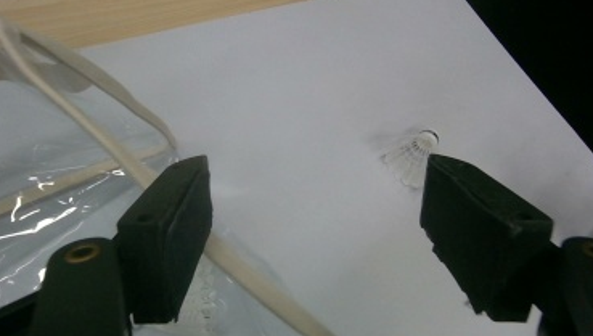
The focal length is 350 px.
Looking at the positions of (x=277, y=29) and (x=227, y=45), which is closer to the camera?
(x=227, y=45)

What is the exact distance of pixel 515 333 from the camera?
15.36 inches

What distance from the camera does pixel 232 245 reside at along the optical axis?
323 millimetres

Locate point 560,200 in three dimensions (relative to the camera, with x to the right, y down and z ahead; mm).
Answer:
(363, 44, 494)

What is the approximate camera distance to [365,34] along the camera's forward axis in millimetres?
487

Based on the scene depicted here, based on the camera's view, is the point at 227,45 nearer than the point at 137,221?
No

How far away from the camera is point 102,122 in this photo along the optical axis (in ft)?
1.045

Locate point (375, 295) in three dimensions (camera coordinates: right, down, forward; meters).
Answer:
(0.078, 0.126, 0.353)

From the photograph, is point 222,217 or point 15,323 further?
point 222,217

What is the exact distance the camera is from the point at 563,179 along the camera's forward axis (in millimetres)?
511

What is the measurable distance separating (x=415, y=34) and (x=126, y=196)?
1.497ft

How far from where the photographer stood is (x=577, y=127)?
632mm

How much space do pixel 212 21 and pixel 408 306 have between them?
38.0 centimetres

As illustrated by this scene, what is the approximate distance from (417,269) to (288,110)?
0.222m

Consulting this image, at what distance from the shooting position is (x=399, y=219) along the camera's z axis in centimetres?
39.5

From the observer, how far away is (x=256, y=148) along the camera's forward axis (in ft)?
1.199

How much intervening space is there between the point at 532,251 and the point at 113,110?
34.8 cm

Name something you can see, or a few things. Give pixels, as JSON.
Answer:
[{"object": "bag", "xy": [63, 92]}]
